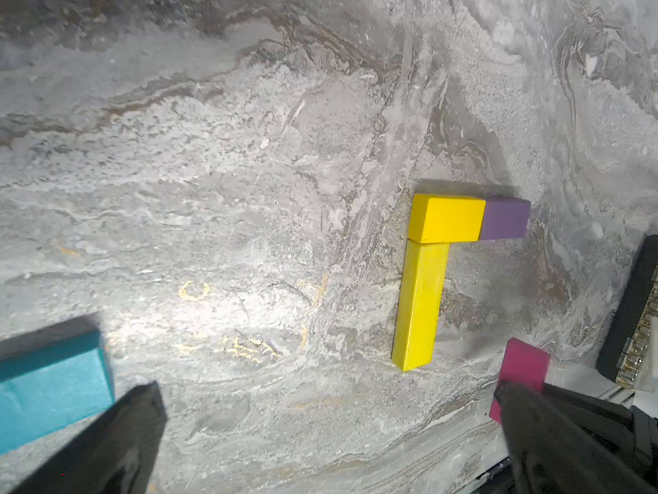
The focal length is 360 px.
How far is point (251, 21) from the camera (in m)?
0.170
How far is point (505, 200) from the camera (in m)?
0.280
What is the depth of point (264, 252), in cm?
19.8
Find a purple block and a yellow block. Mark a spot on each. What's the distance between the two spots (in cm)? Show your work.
Purple block: pixel (506, 211), depth ≈ 28.1 cm
Yellow block: pixel (424, 256), depth ≈ 24.4 cm
Difference across the image ≈ 7.9 cm
Depth difference = 28.1 − 24.4 = 3.7 cm
Total distance = √(difference across the image² + depth difference²) = √(7.9² + 3.7²) = 8.7 cm
